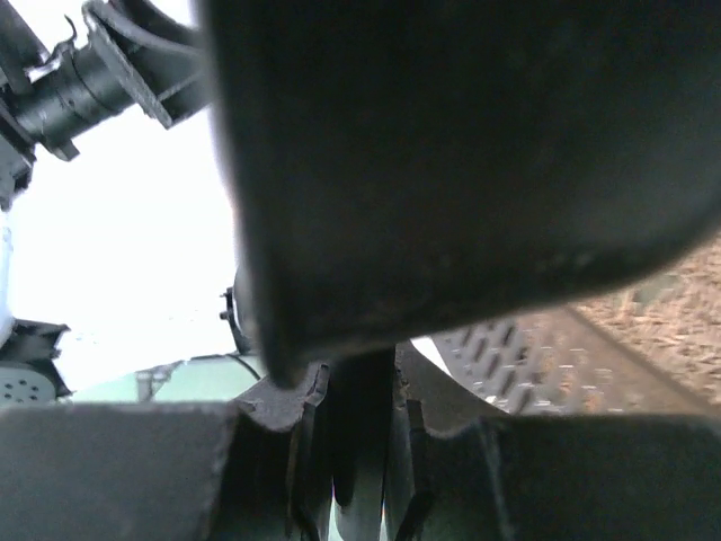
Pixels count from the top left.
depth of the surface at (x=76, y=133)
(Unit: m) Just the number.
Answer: 0.409
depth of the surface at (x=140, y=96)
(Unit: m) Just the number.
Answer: 0.357
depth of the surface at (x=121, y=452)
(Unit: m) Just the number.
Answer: 0.032
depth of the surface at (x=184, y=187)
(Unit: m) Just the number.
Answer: 0.771
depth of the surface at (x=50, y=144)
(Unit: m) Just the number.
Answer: 0.407
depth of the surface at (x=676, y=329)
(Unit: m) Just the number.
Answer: 0.142
